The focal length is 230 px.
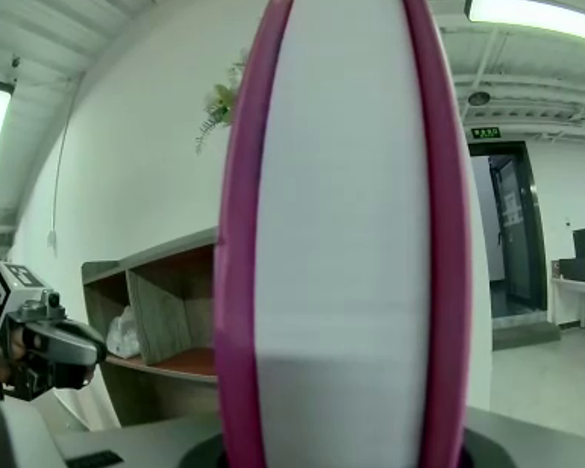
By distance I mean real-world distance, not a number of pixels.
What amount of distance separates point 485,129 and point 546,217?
1.346 metres

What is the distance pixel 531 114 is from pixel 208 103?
346.8 centimetres

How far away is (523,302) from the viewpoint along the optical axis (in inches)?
78.59

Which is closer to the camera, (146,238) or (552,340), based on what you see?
(146,238)

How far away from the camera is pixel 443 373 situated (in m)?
0.040

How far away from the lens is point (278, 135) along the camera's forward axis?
0.067 meters

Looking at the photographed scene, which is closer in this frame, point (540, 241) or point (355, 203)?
point (355, 203)

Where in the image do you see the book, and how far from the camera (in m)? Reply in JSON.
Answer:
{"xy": [346, 237], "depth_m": 0.056}

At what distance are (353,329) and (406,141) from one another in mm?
53

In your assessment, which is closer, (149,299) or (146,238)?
(149,299)

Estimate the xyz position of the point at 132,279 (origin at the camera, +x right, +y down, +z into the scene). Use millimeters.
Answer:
(-337, 81, 446)

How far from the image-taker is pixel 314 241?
58 mm

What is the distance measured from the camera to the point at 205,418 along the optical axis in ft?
0.229

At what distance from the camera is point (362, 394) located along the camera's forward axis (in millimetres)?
47

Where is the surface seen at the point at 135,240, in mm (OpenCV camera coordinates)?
(-463, 4, 646)

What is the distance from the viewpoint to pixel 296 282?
0.057m

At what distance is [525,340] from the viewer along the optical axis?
1649 mm

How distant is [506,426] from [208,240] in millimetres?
370
